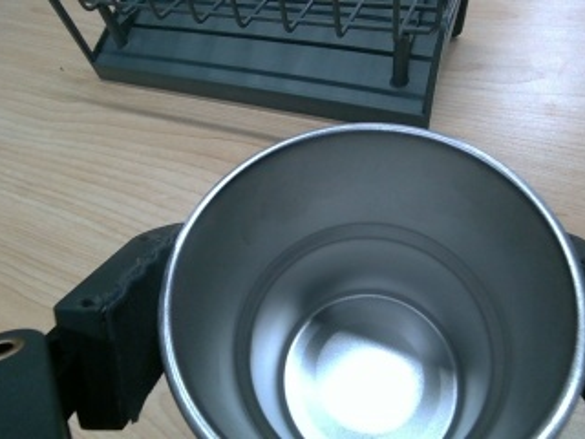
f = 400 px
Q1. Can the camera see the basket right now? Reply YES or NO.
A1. YES

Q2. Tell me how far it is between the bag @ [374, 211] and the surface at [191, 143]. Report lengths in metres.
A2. bag not visible

